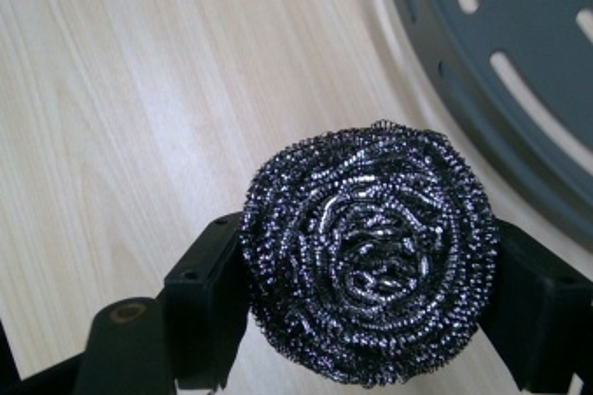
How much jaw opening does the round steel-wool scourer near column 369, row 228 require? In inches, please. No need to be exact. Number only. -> 2
